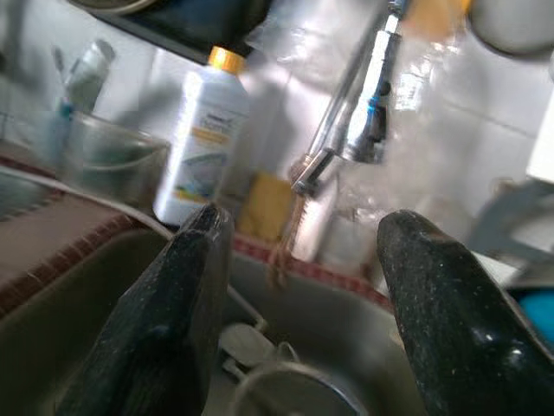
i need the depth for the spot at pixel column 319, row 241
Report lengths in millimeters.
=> 496 millimeters.
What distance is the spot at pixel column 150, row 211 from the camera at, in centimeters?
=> Somewhere near 46.3 centimeters.
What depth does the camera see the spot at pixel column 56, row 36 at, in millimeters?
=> The spot at pixel column 56, row 36 sits about 492 millimeters away.
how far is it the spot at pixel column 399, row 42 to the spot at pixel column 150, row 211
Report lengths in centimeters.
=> Straight line: 35.3 centimeters.
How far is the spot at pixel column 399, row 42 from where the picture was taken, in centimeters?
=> It's roughly 30.4 centimeters from the lens.
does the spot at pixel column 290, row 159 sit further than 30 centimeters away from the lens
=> yes
